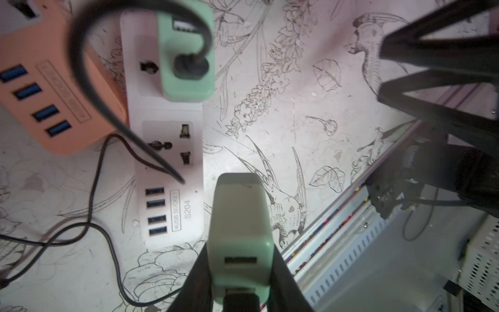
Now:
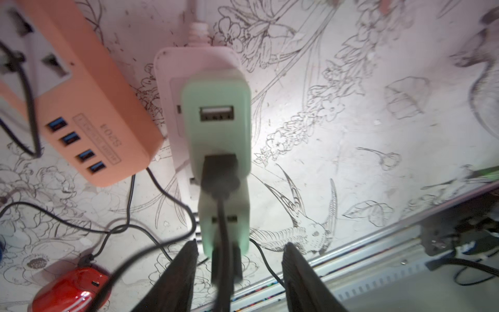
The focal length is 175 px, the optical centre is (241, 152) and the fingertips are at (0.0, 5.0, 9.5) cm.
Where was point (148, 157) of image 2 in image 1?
[123, 112]
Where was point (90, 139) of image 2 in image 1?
[54, 91]
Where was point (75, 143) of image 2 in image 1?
[34, 97]
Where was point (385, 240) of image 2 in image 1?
[346, 206]
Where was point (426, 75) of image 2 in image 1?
[335, 58]
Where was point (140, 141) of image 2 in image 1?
[115, 94]
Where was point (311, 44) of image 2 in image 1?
[256, 30]
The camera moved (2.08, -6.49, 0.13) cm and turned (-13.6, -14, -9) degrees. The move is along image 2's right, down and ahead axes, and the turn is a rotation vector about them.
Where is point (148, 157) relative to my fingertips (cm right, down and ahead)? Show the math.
Same point in image 1: (123, 112)
Lens distortion: small
Corrected for the turn = (123, 112) rotated by (13.6, 14, 9) degrees = (180, 58)
Shift in y = 58 - 157 = -99 px
Pixels from centre = 58 - 152 = -94 px
Depth = (focal length * move down - pixels from centre * move ahead) / shift = (175 * (-6.49) - (-94) * 0.13) / (-99) = (-1135.75 - (-12.22)) / (-99) = -1123.53 / (-99) = 11.3 cm
Right of the camera = (x - centre x) * depth / focal length = (148 - 241) * 11.3 / 175 = -6.0 cm
Down from the camera = (y - centre y) * depth / focal length = (157 - 152) * 11.3 / 175 = 0.3 cm
Offset = (right, down, depth) - fingertips = (-6.0, 0.3, 11.3) - (0.0, 5.0, 9.5) = (-6.0, -4.7, 1.8) cm
If I closed now, would that point be between the fingertips? no
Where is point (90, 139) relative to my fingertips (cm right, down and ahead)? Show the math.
Same point in image 1: (54, 91)
Lens distortion: small
Corrected for the turn = (54, 91) rotated by (13.6, 14, 9) degrees = (125, 33)
Shift in y = 33 - 139 = -106 px
Pixels from centre = 33 - 152 = -119 px
Depth = (focal length * move down - pixels from centre * move ahead) / shift = (175 * (-6.49) - (-119) * 0.13) / (-106) = (-1135.75 - (-15.47)) / (-106) = -1120.28 / (-106) = 10.6 cm
Right of the camera = (x - centre x) * depth / focal length = (90 - 241) * 10.6 / 175 = -9.1 cm
Down from the camera = (y - centre y) * depth / focal length = (139 - 152) * 10.6 / 175 = -0.8 cm
Offset = (right, down, depth) - fingertips = (-9.1, -0.8, 10.6) - (0.0, 5.0, 9.5) = (-9.1, -5.8, 1.1) cm
If I closed now, would that point be between the fingertips? no
